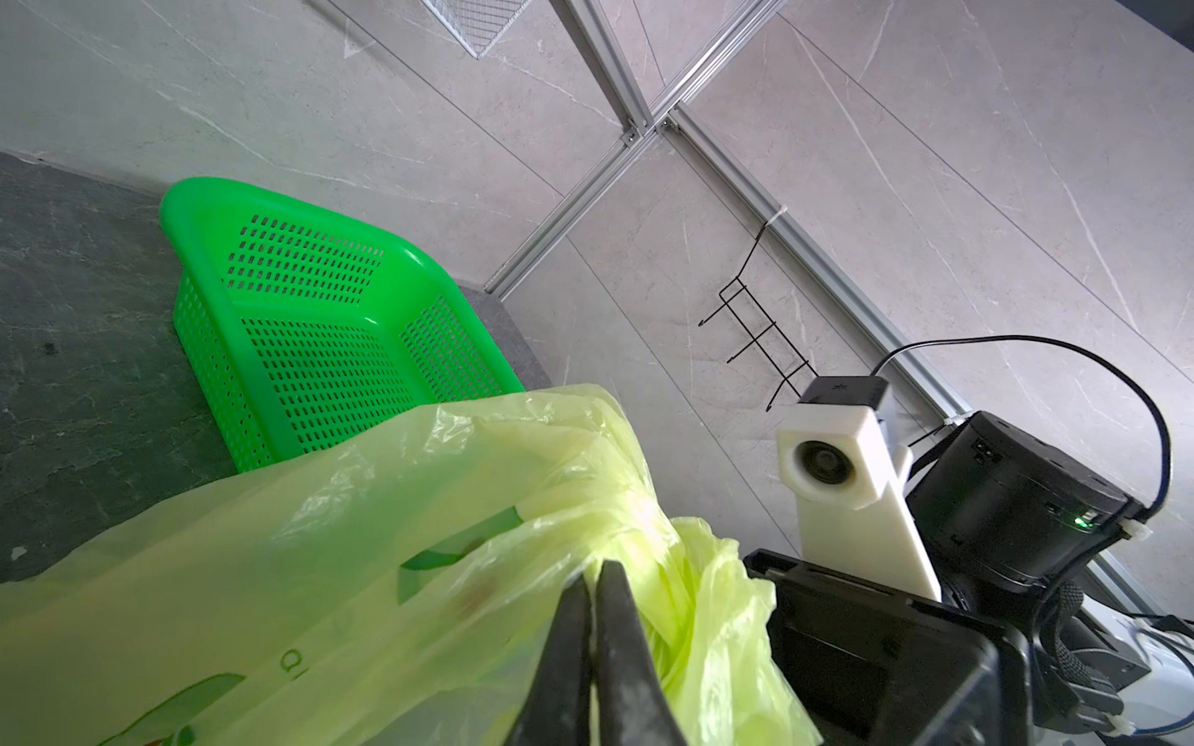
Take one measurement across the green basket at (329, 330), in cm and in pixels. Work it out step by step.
Actual size ≈ 23.9 cm
Opposite edges: (179, 336), (434, 262)
Size in pixels = √((434 − 179)² + (336 − 262)²) = 266 px
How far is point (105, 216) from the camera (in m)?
0.33
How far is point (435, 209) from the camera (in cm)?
63.1
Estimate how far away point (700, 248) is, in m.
0.76
